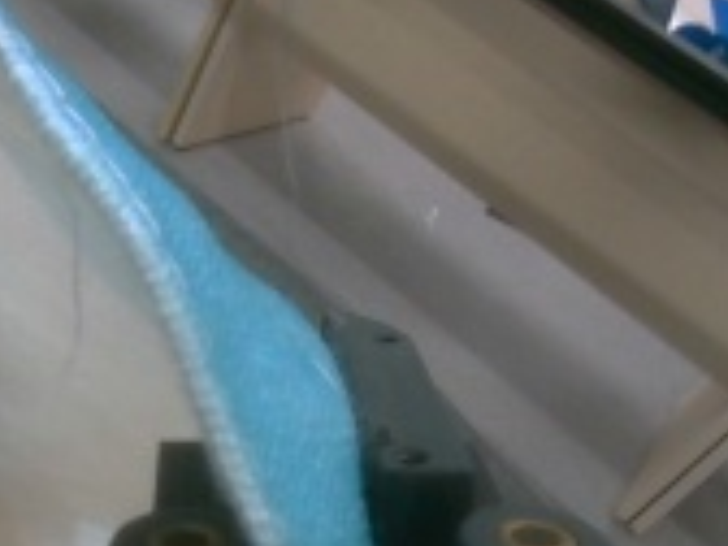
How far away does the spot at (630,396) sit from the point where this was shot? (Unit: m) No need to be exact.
2.28 m.
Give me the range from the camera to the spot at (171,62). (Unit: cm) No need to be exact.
Roughly 237 cm from the viewpoint.
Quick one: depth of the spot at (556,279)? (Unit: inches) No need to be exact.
Roughly 100 in.
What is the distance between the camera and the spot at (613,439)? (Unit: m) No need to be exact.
That's 2.09 m.
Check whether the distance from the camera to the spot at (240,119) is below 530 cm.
yes
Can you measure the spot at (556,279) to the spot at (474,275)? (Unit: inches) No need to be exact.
Straight line: 12 in.
